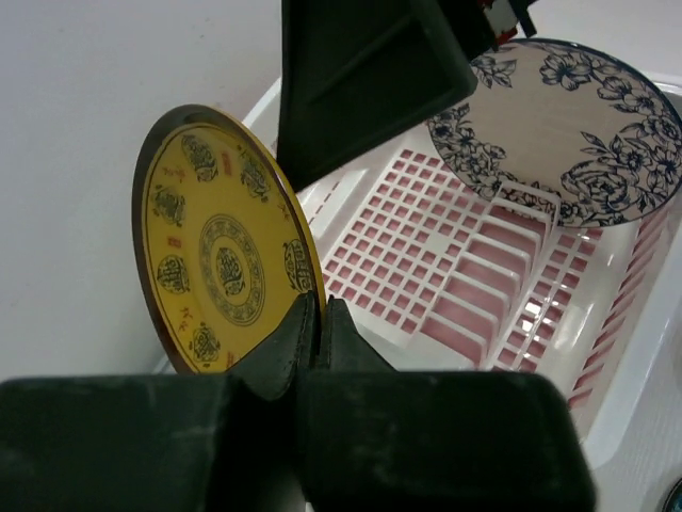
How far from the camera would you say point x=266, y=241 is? About 178 mm.
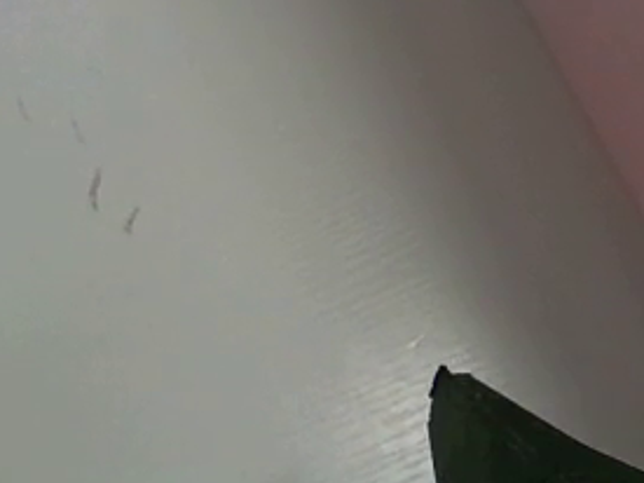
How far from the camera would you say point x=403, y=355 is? About 295 mm.
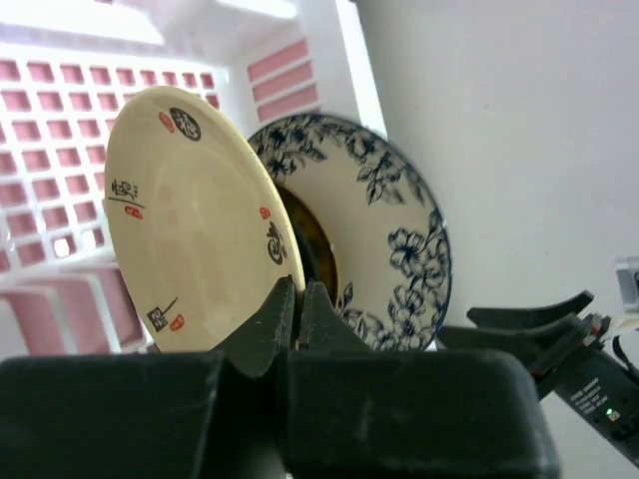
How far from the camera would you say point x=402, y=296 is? About 297 mm.
